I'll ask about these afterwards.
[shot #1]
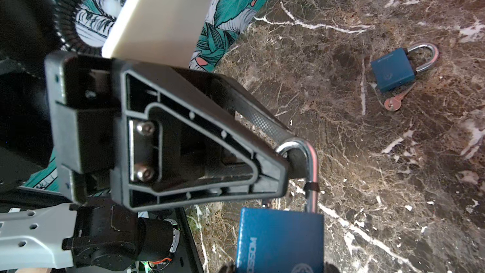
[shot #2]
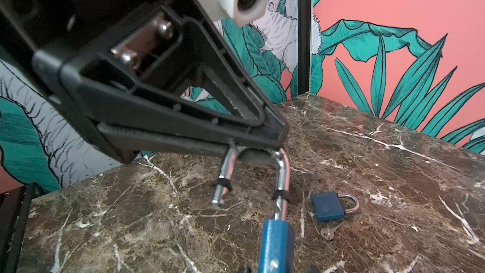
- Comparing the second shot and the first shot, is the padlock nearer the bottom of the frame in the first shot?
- no
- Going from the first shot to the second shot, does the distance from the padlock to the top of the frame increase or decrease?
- increase
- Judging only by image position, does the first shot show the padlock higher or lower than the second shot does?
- higher
